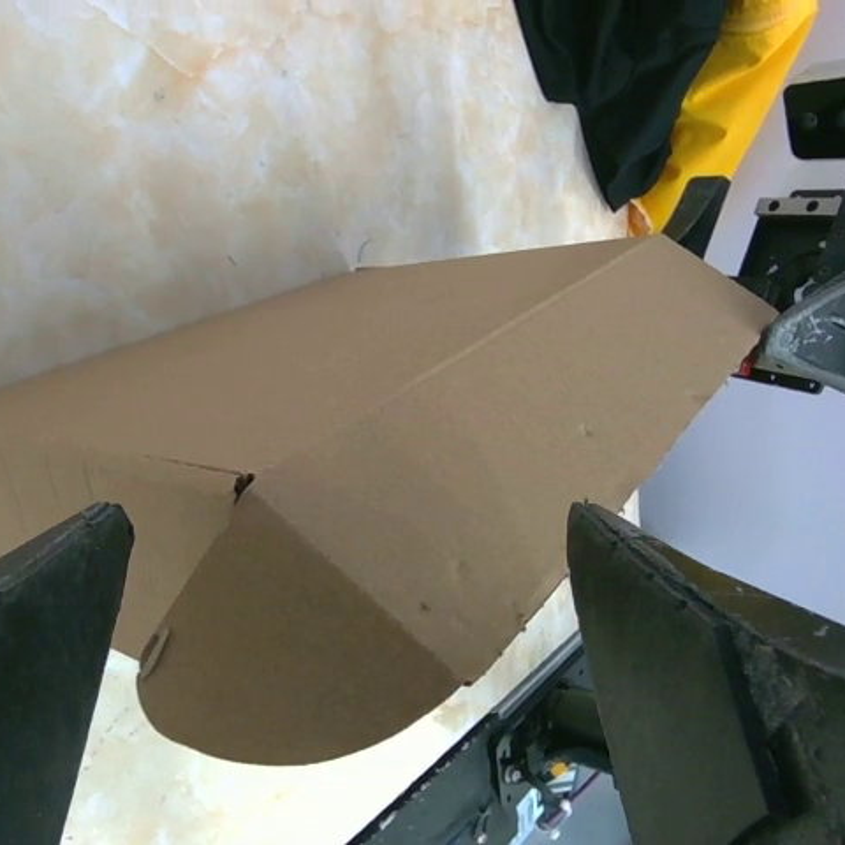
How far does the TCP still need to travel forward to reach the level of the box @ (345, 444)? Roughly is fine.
About 2cm, forward only.
